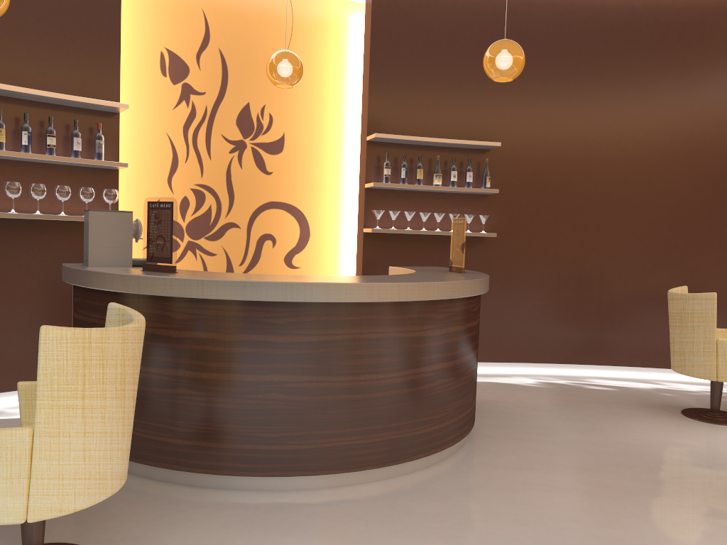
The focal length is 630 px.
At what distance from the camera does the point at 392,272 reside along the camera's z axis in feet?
16.6

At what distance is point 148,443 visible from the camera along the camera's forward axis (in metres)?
3.32

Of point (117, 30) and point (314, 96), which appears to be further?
point (314, 96)

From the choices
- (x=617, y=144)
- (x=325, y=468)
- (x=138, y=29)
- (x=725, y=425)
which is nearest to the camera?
(x=325, y=468)

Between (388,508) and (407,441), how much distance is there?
47 cm

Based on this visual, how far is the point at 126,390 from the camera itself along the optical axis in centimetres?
232

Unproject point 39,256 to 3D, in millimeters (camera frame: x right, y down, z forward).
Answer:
(-2426, -120, 4712)

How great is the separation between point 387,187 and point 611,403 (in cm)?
272

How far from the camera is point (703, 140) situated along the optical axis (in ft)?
20.5

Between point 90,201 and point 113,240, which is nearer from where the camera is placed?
point 113,240

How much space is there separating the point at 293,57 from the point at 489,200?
8.13ft

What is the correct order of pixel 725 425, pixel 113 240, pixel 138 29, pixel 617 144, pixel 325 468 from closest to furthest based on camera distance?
pixel 325 468, pixel 113 240, pixel 725 425, pixel 138 29, pixel 617 144

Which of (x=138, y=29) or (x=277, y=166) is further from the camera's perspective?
(x=277, y=166)

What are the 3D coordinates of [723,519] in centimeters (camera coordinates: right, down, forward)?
(179, 123, 313)

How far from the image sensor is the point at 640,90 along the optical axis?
6.28m

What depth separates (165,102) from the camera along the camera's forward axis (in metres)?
5.88

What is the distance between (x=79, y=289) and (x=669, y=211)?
17.9ft

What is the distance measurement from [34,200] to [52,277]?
23.1 inches

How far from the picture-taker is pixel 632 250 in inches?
251

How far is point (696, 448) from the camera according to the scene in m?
4.21

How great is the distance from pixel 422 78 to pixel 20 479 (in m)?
5.06

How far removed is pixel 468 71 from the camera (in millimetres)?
6173

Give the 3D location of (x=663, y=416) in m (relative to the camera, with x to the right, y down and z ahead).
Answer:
(2.37, 1.14, 4.97)
